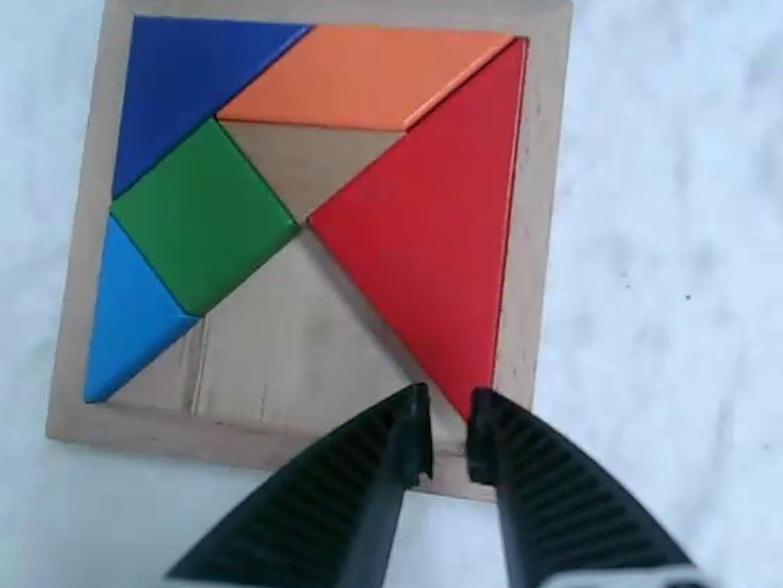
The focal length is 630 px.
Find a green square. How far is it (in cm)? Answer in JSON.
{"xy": [203, 217], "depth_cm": 15.8}
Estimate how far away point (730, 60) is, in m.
0.154
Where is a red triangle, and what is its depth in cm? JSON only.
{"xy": [417, 227], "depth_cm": 15.7}
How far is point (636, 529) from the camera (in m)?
0.090
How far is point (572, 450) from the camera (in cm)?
10.9
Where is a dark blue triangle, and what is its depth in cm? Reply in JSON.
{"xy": [190, 63], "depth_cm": 15.8}
